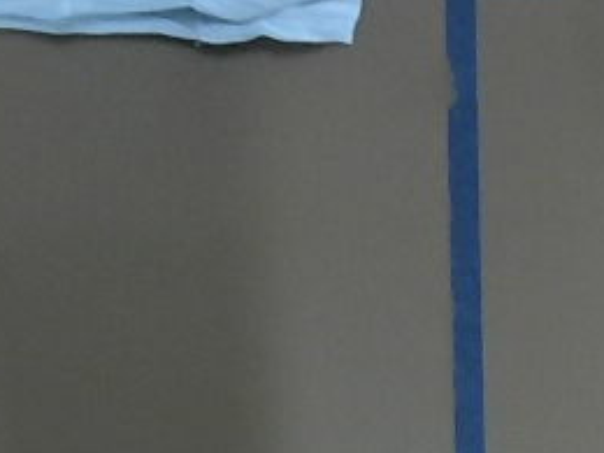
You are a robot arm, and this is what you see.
Can you tell how far the point at x=509, y=410 is from the camera? Use a full sentence.
Answer:
The camera sees the point at x=509, y=410 at a depth of 34.0 centimetres.
In three-dimensional space, how far apart are the point at x=368, y=112 and the point at x=509, y=410? Use a full sentence.
Answer:
Measured in 3D, the distance from the point at x=368, y=112 to the point at x=509, y=410 is 10.6 centimetres.
The point at x=368, y=112: more than 44 centimetres from the lens or not? (yes/no)
Answer:
no
Give me the range from the camera to the point at x=328, y=84. Use a full sentence.
Answer:
Measured from the camera, the point at x=328, y=84 is 34.4 centimetres away.
Is the point at x=454, y=351 less than 70 centimetres out from the lens? (yes/no)
Answer:
yes
Taking depth into account, what's the distance between the point at x=328, y=84 and the point at x=175, y=54? Use a full sentence.
Answer:
The distance of the point at x=328, y=84 from the point at x=175, y=54 is about 5.0 centimetres.
Give me the range from the camera to the point at x=170, y=296. Use a full sentence.
Answer:
Looking through the camera, the point at x=170, y=296 is about 34.9 centimetres away.
